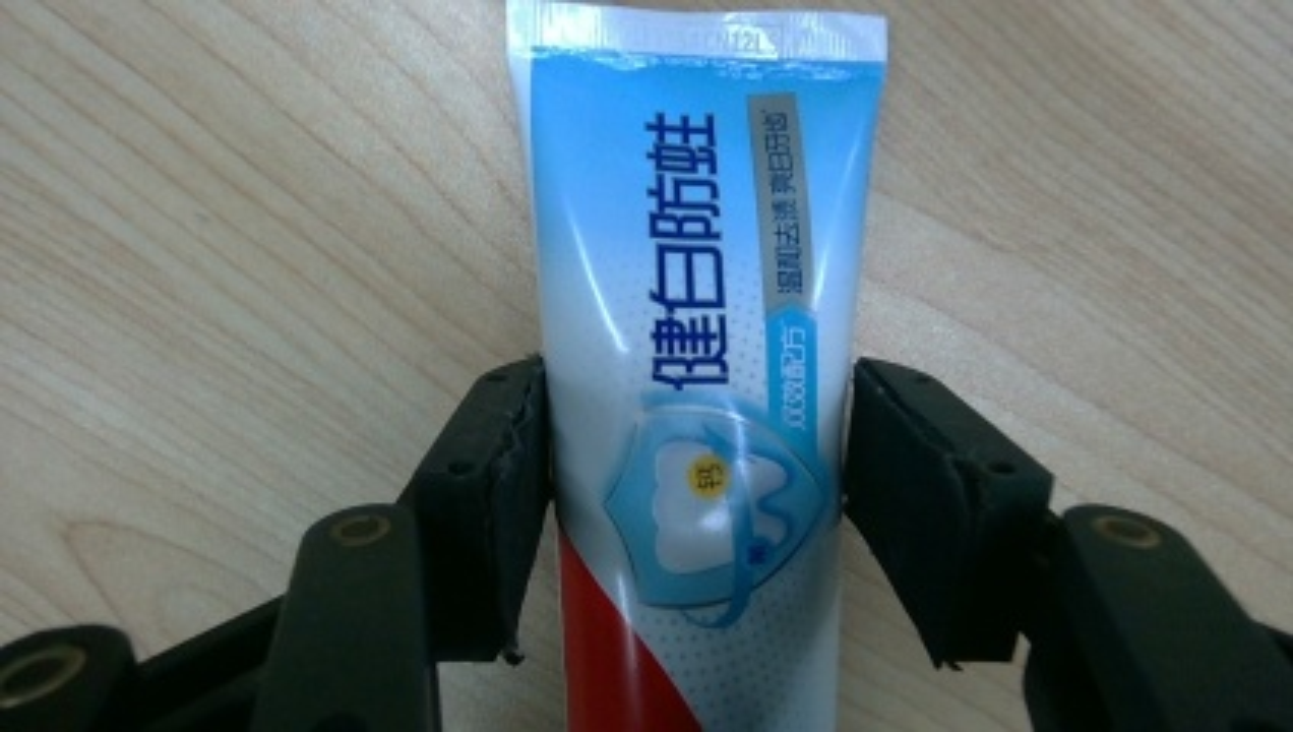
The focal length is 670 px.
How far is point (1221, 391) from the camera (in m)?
0.112
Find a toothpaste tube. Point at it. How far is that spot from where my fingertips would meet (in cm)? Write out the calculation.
Where the fingertips would meet: pixel (697, 404), depth: about 11.2 cm
Toothpaste tube: pixel (696, 114), depth: about 9.7 cm
Ahead = object depth - fingertip depth = 9.7 - 11.2 = -1.5 cm
Right of the fingertips: about -0.1 cm
Down from the fingertips: about -4.3 cm
Straight-line distance = sqrt(ahead^2 + right^2 + down^2) = sqrt((-1.5)^2 + (-0.1)^2 + (-4.3)^2) = 4.6 cm
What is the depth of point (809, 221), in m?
0.095
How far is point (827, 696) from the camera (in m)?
0.082
